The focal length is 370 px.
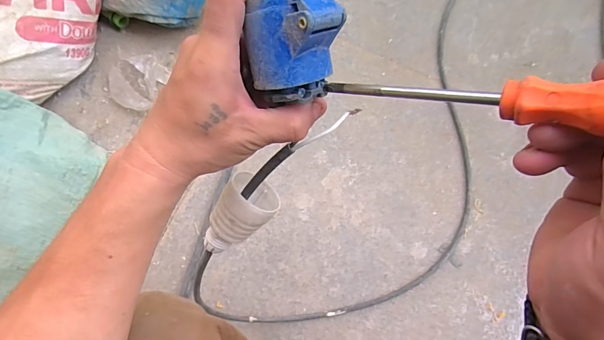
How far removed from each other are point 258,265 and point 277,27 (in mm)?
486

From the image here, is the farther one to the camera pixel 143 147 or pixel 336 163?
pixel 336 163

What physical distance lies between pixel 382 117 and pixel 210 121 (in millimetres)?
488

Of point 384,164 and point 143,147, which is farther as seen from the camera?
point 384,164

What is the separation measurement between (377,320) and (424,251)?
0.445 ft

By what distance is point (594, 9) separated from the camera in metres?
0.673

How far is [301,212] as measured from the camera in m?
0.634

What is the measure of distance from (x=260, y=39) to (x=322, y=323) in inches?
20.17

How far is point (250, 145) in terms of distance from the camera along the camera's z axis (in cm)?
23.3

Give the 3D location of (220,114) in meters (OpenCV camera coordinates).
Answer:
(-0.048, -0.032, 0.215)

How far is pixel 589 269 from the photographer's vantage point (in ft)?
0.439

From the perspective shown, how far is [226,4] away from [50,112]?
0.617 m

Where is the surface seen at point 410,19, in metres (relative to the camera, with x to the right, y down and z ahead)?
(0.202, -0.282, 0.689)

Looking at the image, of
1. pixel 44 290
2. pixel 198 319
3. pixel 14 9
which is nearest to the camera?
pixel 44 290

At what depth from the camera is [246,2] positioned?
0.201 m

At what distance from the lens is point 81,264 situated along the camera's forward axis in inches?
8.54

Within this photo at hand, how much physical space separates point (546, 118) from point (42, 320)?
276 mm

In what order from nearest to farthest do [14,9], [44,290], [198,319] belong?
[44,290] < [198,319] < [14,9]

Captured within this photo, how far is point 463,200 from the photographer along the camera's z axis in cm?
62.5

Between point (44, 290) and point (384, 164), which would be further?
point (384, 164)

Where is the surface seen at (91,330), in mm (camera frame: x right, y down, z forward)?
(-123, 94, 216)

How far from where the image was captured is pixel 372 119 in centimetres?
65.5

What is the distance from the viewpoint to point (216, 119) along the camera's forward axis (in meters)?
0.215
